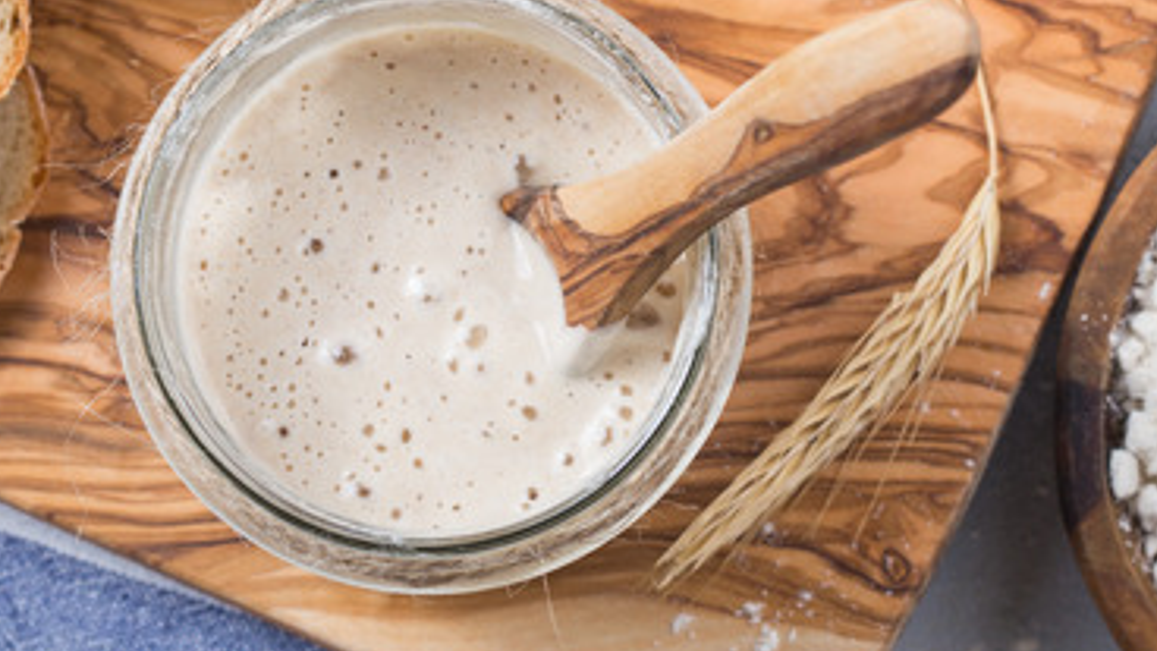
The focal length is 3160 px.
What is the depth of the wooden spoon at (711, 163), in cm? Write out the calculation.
Edges: (550, 263), (980, 45)
Real span across the view ≈ 6.6 cm
Span in the image = √((980 - 550)² + (263 - 45)²) = 482 px
Distance from the camera = focal length · real span / span in the image = 3160 · 6.6 / 482 = 43.3 cm
